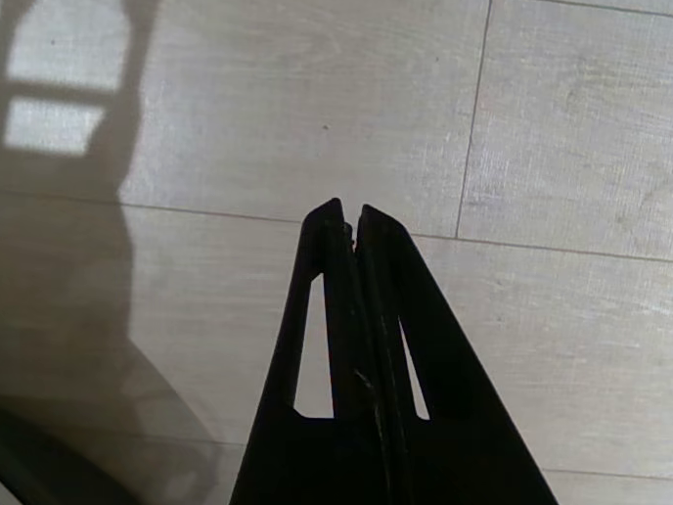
nearer to lens (the point at (x=71, y=6) / the point at (x=652, y=430)) ... the point at (x=71, y=6)
the point at (x=583, y=68) depth value ... 51.6 cm
the point at (x=198, y=39) distance from lens ... 48.4 cm
